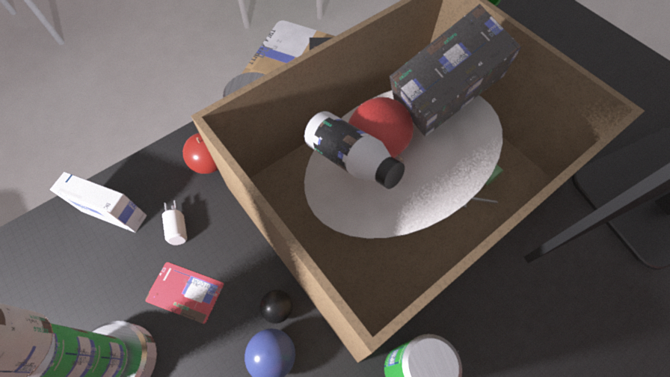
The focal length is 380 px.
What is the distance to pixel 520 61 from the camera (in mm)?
504

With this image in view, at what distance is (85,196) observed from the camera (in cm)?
47.6

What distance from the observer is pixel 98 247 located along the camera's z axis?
1.703 ft

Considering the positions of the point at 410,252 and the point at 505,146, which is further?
the point at 505,146

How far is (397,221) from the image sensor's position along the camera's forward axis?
0.406 m

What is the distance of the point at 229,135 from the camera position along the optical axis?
464 mm

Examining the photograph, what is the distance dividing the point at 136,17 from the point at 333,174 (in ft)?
6.557

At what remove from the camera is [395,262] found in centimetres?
51.2

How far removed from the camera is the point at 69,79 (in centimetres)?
178.2

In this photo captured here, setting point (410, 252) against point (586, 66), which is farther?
point (586, 66)

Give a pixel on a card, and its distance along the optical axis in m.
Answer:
[185,292], 0.492 m

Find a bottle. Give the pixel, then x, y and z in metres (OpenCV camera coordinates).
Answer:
(353,149), at (0.019, -0.039, 0.385)

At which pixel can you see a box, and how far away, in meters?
[99,201], 0.473 meters

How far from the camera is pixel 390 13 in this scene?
0.493 metres

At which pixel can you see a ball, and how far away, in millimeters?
(270,354), 410 millimeters

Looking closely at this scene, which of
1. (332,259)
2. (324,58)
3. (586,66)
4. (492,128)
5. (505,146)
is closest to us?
(492,128)

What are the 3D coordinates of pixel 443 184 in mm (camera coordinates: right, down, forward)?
(118, -4, 415)

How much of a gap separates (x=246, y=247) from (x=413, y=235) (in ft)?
0.758

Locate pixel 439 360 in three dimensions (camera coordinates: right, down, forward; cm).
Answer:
(9.3, 15.3, 33.8)

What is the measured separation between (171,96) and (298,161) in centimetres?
140.9

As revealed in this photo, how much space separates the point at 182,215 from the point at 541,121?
0.515 meters
